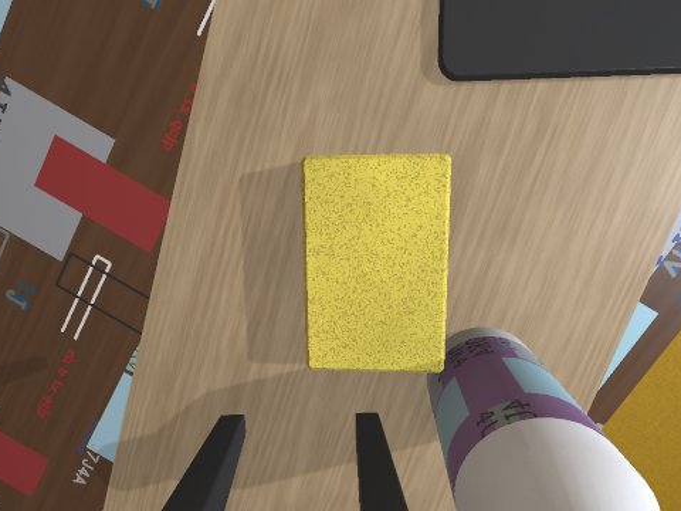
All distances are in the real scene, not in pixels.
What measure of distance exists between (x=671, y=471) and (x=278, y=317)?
1.385 meters

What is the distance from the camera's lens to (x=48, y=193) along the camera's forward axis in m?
0.251

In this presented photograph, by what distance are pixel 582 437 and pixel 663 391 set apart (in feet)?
4.117

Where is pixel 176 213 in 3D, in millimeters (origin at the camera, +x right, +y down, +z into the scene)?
(-94, -24, 246)

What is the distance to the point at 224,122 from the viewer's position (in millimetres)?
235

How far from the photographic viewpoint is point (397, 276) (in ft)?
0.686

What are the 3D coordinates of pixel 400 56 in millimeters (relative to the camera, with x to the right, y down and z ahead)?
(31, -103, 221)

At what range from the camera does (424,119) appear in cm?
22.5

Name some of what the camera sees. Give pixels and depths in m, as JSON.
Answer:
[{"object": "bottle", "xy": [522, 435], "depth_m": 0.143}, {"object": "sponge", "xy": [376, 260], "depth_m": 0.209}]

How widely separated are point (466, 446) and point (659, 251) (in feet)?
0.517

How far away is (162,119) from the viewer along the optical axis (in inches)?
9.36

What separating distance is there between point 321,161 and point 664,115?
0.573ft

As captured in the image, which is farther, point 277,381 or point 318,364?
point 277,381

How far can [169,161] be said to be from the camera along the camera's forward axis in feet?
0.793

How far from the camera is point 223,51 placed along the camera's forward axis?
22.8cm

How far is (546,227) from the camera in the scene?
0.753 feet
